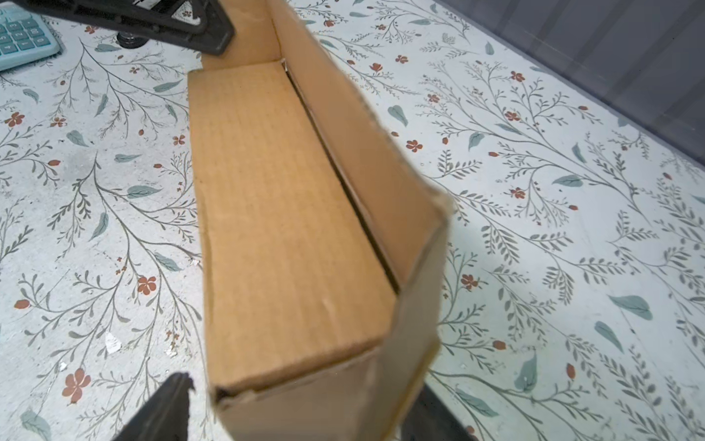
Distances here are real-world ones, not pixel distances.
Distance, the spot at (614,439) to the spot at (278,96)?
303 millimetres
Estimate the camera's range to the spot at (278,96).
144 millimetres
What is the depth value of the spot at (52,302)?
223 millimetres
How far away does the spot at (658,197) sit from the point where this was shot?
391 millimetres
